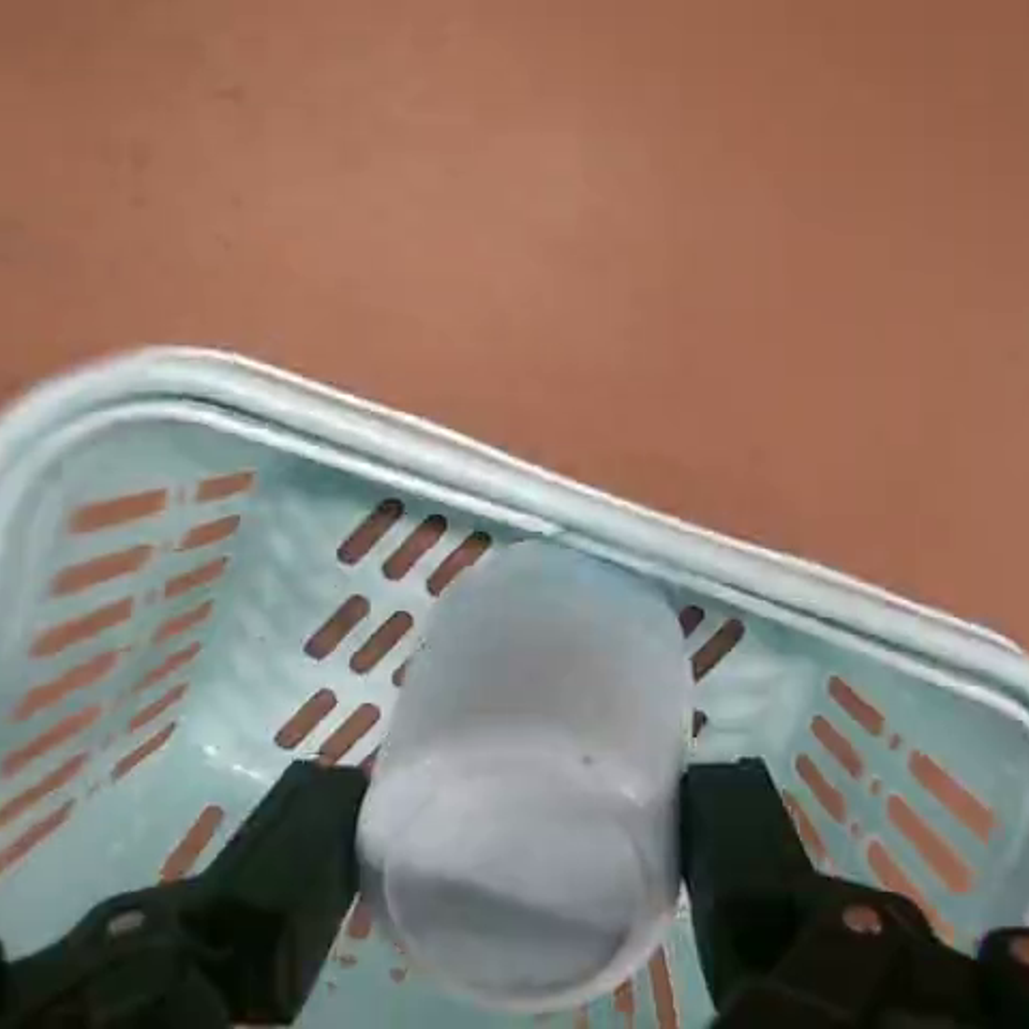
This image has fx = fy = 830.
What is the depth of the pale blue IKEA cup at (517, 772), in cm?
12.8
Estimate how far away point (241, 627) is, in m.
0.330
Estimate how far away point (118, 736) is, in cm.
27.1
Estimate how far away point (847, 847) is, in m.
0.285
